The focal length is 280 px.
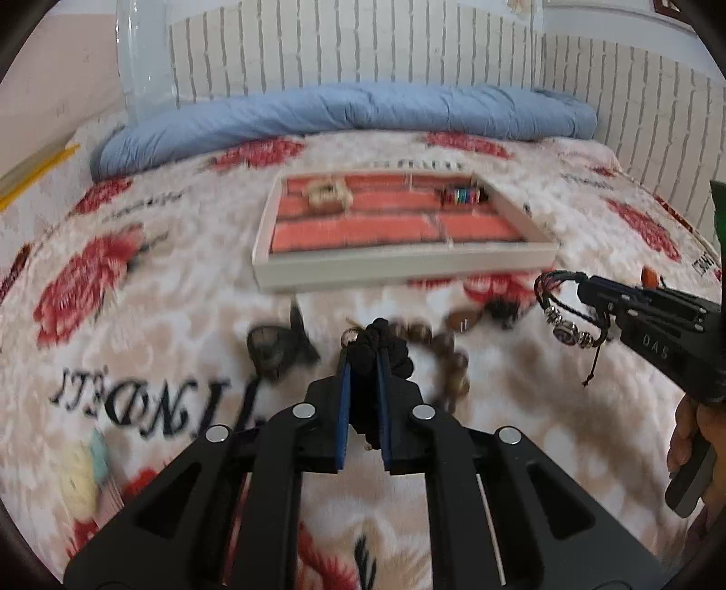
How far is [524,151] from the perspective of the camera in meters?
0.719

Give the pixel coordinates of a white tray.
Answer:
[399,268]

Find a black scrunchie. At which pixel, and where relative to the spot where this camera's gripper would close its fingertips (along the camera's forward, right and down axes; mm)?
(399, 360), offset (-7, 17, -3)

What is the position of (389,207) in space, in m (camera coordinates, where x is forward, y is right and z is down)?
(0.372, 0.036, -0.112)

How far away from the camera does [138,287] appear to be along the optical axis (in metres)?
0.253

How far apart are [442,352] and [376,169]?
324 mm

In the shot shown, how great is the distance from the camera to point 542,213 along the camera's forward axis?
39.7cm

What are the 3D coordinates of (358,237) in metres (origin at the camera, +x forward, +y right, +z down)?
(0.313, -0.005, -0.058)

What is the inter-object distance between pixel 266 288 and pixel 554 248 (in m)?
0.311

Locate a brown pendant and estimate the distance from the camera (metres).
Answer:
(463,320), 0.226 metres

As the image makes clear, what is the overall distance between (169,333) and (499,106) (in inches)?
43.01

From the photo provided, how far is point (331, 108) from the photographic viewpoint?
0.695 metres

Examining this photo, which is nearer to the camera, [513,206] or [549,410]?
[549,410]

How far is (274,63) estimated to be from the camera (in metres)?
0.844

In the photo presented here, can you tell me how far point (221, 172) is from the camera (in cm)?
52.4

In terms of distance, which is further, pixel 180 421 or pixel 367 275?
pixel 367 275

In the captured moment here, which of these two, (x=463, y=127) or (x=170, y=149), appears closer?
(x=170, y=149)

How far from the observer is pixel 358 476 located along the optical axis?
0.138m

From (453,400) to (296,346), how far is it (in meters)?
0.113

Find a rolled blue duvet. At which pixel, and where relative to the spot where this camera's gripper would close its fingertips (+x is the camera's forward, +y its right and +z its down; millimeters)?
(345,113), offset (578, -52, -552)

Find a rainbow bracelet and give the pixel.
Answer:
(463, 196)

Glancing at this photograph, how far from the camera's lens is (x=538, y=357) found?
7.82 inches
